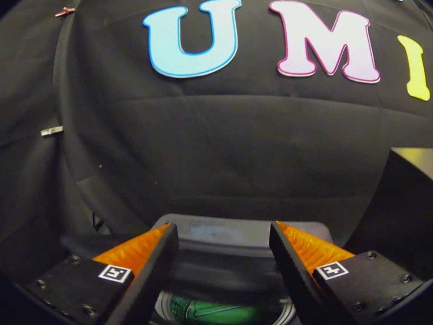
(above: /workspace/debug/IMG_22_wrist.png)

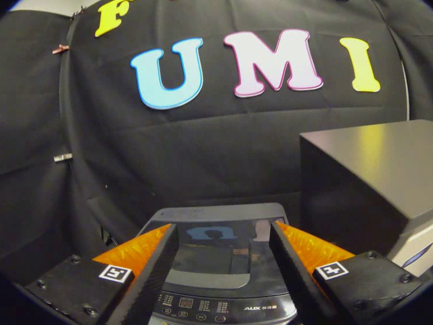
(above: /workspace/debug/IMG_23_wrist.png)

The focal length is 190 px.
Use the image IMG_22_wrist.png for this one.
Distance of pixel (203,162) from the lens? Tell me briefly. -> Pixel (203,162) sits about 63.6 cm away.
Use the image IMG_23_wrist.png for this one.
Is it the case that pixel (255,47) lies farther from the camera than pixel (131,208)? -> no
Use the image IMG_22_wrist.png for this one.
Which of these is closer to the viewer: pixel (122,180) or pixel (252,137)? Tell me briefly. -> Pixel (252,137) is closer.
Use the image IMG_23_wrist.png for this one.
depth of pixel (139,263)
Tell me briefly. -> Somewhere near 8.9 cm.
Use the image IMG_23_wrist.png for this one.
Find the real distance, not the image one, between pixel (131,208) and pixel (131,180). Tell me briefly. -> Roughly 19.5 cm in a straight line.
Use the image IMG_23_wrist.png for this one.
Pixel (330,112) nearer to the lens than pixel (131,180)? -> yes
